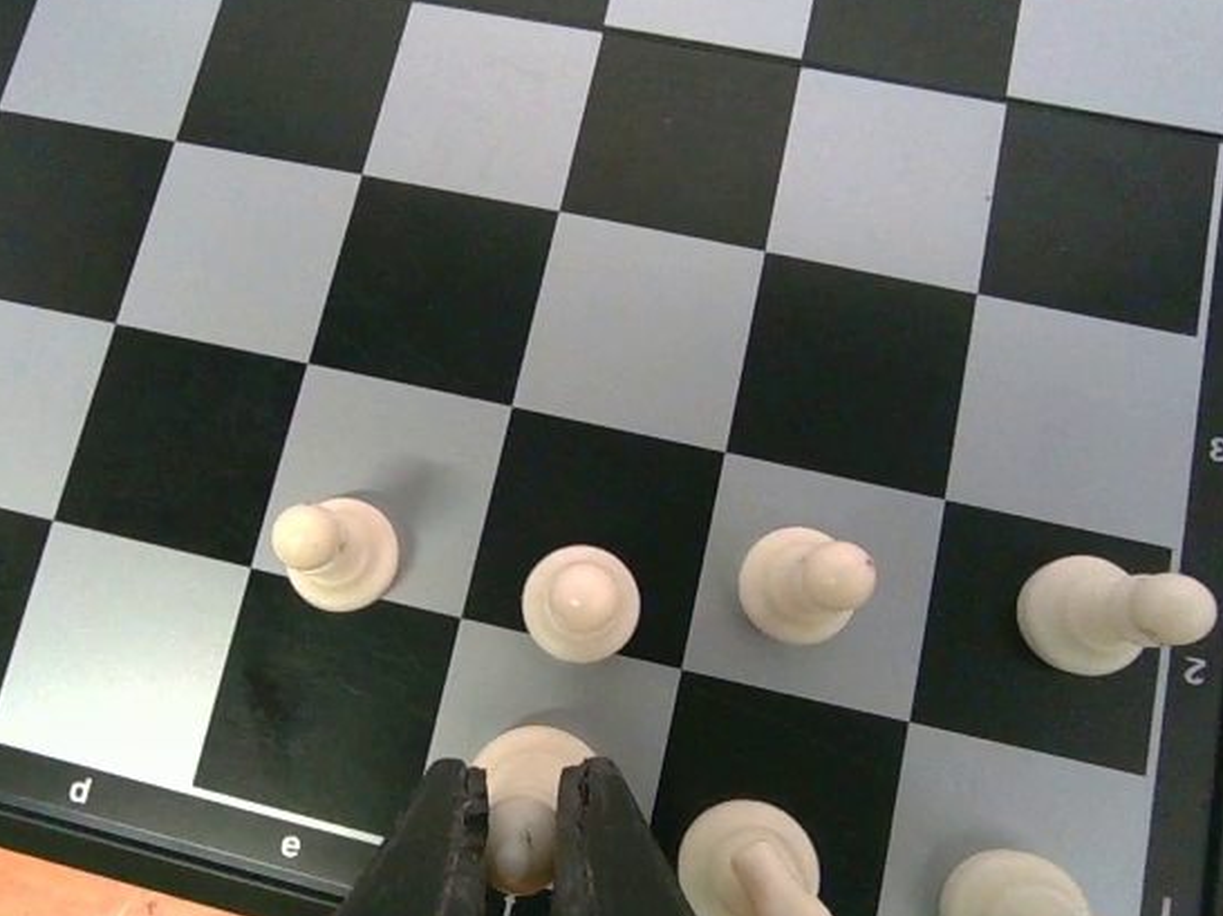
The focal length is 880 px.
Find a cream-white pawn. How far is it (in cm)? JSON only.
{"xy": [1089, 617], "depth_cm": 11.2}
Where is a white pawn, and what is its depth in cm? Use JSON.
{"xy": [339, 549], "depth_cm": 10.8}
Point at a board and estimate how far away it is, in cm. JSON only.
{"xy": [657, 265], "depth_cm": 13.2}
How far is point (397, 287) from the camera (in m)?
0.134
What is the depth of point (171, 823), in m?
0.122
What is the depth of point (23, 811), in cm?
12.4
